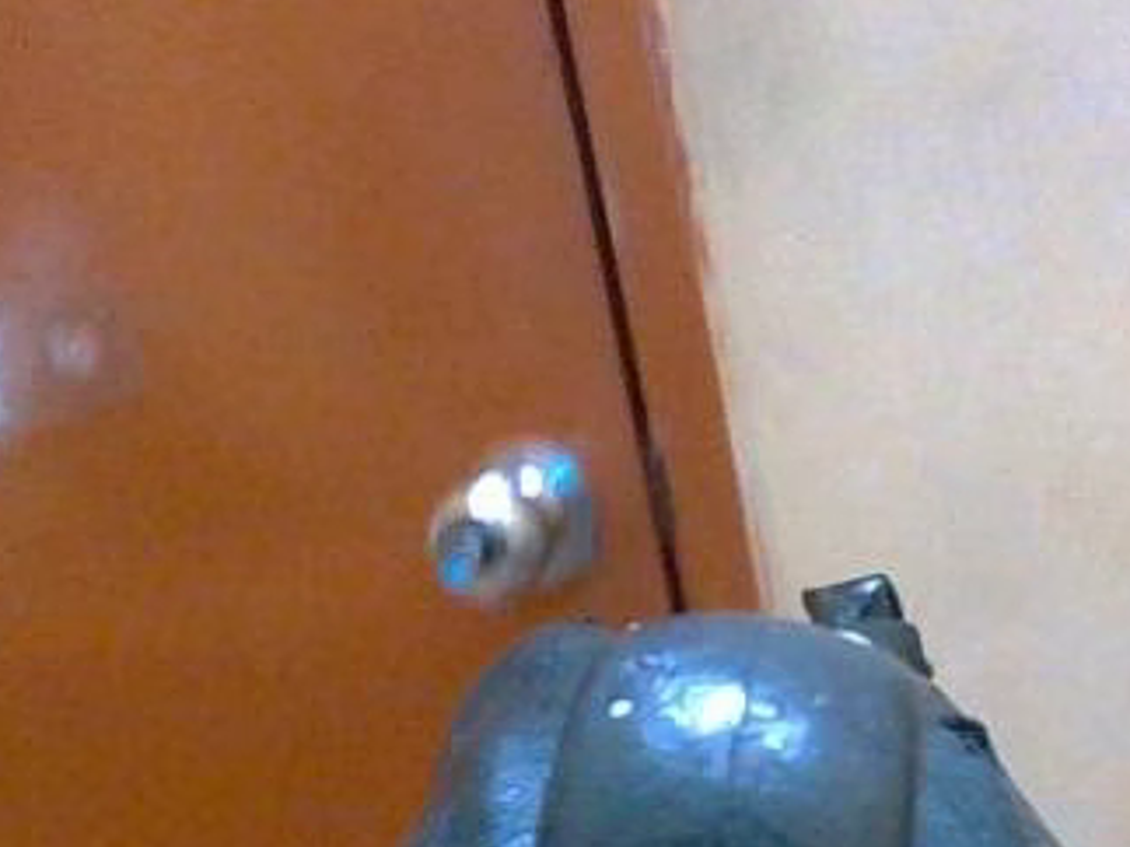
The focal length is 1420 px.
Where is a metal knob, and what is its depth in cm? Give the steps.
Pixel: (516, 526)
Endpoints: (428, 547), (589, 501)
Size in the image = √((589 − 428)² + (547 − 501)²) = 167 px
Real size ≈ 6.8 cm
Distance = focal length × real size ÷ size in the image = 1420 × 6.8 ÷ 167 = 57.8 cm
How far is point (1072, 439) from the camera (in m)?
0.481
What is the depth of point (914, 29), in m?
0.474
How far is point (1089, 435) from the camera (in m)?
0.479
